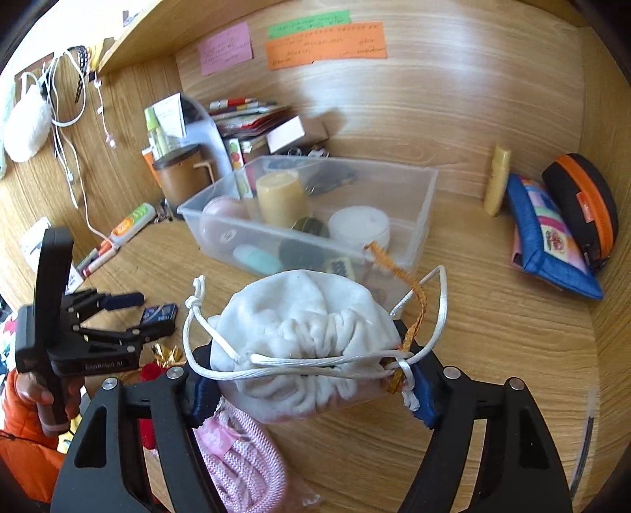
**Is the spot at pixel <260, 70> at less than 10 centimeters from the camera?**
nope

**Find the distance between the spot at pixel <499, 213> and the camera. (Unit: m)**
~0.283 meters

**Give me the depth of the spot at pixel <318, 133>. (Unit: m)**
~0.354 meters

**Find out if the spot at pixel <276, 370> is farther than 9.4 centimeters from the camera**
nope

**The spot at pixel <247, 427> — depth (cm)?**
~12.7 centimeters

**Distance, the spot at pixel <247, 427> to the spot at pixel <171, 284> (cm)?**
~20.9 centimeters

